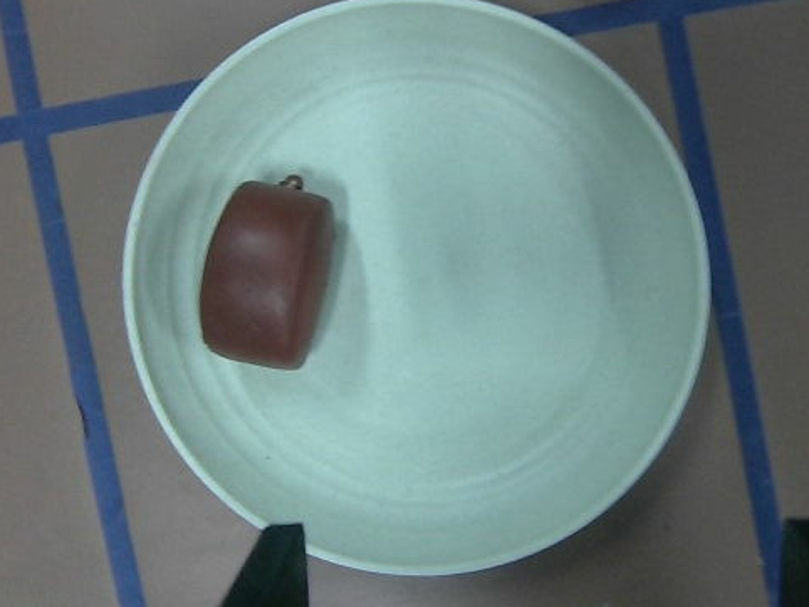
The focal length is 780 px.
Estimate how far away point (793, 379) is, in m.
0.291
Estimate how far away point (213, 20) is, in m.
0.287
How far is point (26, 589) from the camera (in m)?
0.293
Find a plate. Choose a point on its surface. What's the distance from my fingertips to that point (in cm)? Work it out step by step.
Where the fingertips would meet: pixel (537, 539), depth ≈ 16.0 cm
Plate: pixel (497, 374), depth ≈ 28.7 cm
Ahead = object depth - fingertip depth = 28.7 - 16.0 = 12.7 cm
Right of the fingertips ≈ -0.6 cm
Down from the fingertips ≈ -1.5 cm
Total distance = √(ahead² + right² + down²) = √(12.7² + (-0.6)² + (-1.5)²) = 12.8 cm
